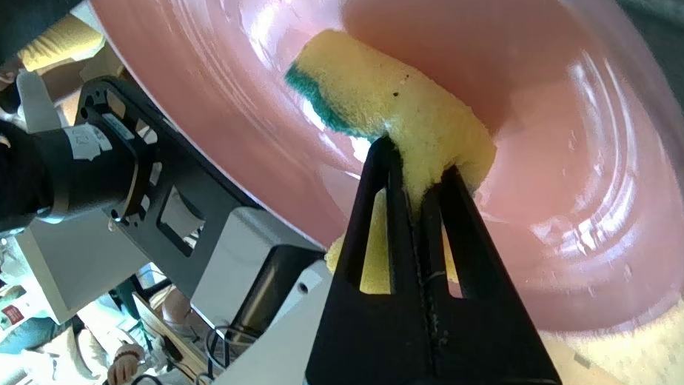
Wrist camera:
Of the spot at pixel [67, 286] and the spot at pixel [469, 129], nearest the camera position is the spot at pixel [469, 129].
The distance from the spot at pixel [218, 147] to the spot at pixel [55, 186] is 249mm.
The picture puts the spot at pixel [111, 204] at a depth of 478mm.
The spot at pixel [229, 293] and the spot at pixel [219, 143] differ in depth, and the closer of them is the spot at pixel [219, 143].
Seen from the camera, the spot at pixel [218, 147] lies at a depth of 242mm.
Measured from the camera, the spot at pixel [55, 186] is 414mm away.
